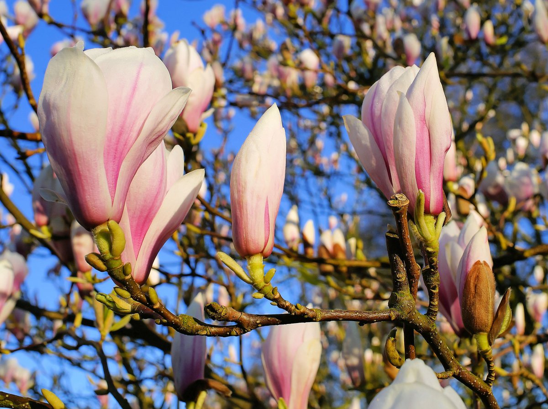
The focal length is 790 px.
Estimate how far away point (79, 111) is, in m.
0.33
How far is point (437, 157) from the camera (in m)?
0.39
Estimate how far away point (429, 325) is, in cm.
37.2
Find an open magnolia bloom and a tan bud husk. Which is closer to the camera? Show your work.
Open magnolia bloom: pixel (103, 124), depth ≈ 33.5 cm
Tan bud husk: pixel (478, 299), depth ≈ 40.2 cm
Compare the depths: 33.5 < 40.2
Answer: open magnolia bloom
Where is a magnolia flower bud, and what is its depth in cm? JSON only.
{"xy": [258, 185], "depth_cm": 37.3}
